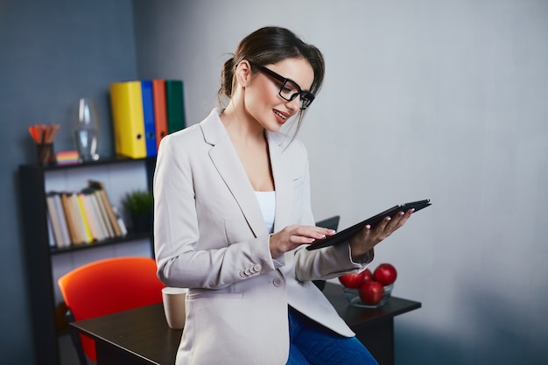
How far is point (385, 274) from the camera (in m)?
2.168
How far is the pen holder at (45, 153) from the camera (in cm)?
338.9
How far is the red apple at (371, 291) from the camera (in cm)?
212.5
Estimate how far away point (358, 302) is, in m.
2.188
